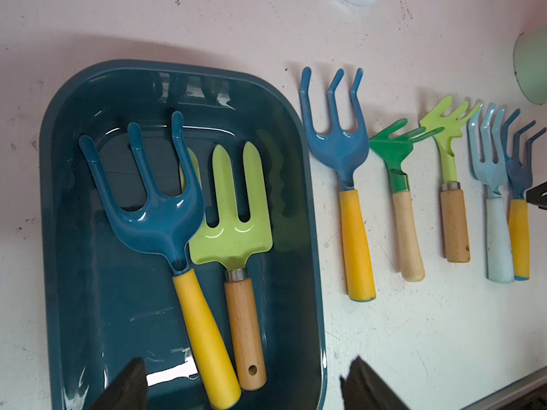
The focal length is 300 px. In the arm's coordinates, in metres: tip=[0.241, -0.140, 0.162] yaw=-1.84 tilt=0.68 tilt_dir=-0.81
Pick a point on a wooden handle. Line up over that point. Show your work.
Wooden handle: pixel (239, 289)
Spot straight below the gripper: (170, 297)
Gap right in the picture ≈ 0.049 m
Gap up in the picture ≈ 0.006 m
Picture right, in the arm's axes = (cos(yaw), sin(yaw)) = (cos(-1.84), sin(-1.84)) = (-0.266, -0.964)
Picture up, in the arm's axes = (-sin(yaw), cos(yaw)) = (0.964, -0.266)
Move = gap right × picture right + gap up × picture up = 0.049 × (-0.266, -0.964) + 0.006 × (0.964, -0.266) = (-0.007, -0.049) m
Goal = tip + move = (0.241, -0.140) + (-0.007, -0.049) = (0.234, -0.189) m
Length of the move = √((-0.007)² + (-0.049)²) = 0.049 m
Lined up before the move (within 0.02 m)? 0.049 ≥ 0.02, so no
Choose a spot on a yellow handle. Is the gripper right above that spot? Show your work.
Yellow handle: pixel (213, 361)
Spot straight below the gripper: (170, 297)
Gap right in the picture ≈ 0.029 m
Gap up in the picture ≈ -0.042 m
Picture right, in the arm's axes = (cos(yaw), sin(yaw)) = (cos(-1.84), sin(-1.84)) = (-0.266, -0.964)
Picture up, in the arm's axes = (-sin(yaw), cos(yaw)) = (0.964, -0.266)
Move = gap right × picture right + gap up × picture up = 0.029 × (-0.266, -0.964) + (-0.042) × (0.964, -0.266) = (-0.048, -0.017) m
Goal = tip + move = (0.241, -0.140) + (-0.048, -0.017) = (0.193, -0.157) m
Length of the move = √((-0.048)² + (-0.017)²) = 0.051 m
Lined up (within 0.02 m)? 0.051 ≥ 0.02, so no
